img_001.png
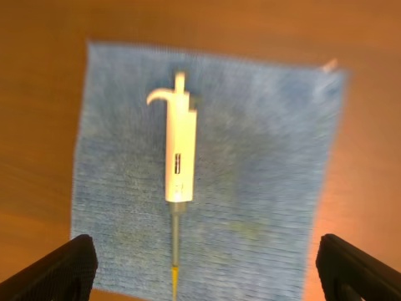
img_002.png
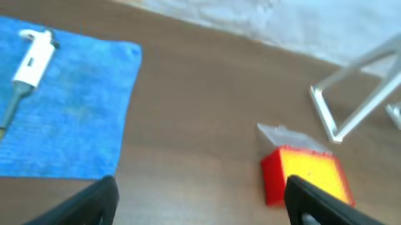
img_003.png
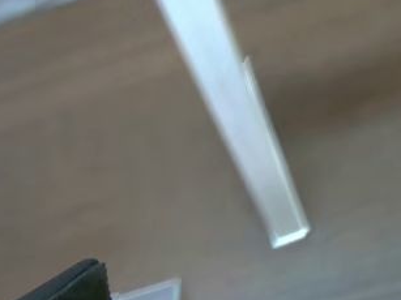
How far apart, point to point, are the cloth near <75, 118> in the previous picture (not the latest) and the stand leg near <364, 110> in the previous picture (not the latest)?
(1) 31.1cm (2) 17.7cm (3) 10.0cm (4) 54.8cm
4
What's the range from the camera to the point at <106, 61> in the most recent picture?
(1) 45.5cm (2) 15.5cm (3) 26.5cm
1
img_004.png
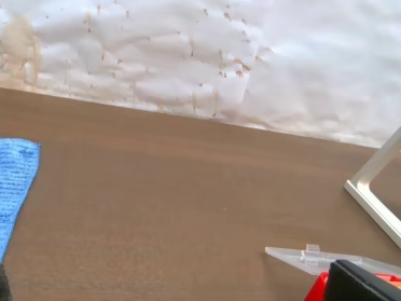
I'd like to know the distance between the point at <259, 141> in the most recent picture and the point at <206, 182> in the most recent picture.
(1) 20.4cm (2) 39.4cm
1
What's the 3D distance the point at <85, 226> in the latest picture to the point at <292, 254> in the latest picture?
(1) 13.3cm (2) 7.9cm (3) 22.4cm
3
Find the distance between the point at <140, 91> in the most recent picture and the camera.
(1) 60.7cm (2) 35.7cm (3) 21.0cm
1
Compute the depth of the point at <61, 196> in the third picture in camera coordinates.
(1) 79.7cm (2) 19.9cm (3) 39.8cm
3
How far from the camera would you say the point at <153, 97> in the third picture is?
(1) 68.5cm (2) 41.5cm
2
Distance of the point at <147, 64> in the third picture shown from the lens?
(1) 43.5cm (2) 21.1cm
1
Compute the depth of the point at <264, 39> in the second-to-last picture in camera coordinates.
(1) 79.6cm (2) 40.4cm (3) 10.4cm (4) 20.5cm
2
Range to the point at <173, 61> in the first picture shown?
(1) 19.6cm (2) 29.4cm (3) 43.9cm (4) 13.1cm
2
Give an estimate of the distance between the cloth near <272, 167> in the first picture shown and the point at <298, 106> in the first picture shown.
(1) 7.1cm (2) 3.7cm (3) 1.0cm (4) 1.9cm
1
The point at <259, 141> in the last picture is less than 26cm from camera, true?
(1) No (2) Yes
1
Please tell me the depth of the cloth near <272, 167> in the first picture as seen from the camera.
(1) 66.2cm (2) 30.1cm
2
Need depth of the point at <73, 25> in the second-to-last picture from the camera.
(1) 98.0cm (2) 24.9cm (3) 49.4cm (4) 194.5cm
3
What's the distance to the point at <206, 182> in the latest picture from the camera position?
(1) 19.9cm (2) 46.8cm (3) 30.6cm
2
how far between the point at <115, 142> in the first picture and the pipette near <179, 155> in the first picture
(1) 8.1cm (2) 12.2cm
1
